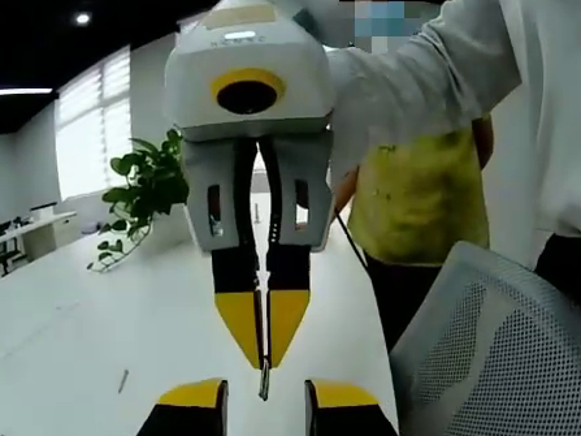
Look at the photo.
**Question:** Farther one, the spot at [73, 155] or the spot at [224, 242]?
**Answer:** spot at [73, 155]

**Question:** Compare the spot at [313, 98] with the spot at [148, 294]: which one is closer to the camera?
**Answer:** spot at [313, 98]

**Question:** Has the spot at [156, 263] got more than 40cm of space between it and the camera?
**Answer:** yep

